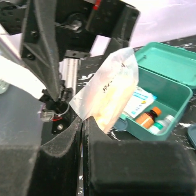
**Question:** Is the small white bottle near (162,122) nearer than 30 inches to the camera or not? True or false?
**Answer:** true

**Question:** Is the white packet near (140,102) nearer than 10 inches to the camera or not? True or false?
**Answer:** false

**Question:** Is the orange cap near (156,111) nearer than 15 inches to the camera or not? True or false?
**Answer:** false

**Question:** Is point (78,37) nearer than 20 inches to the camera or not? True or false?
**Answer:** true

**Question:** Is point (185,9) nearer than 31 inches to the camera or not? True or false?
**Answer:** true

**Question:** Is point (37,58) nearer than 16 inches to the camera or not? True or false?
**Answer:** true

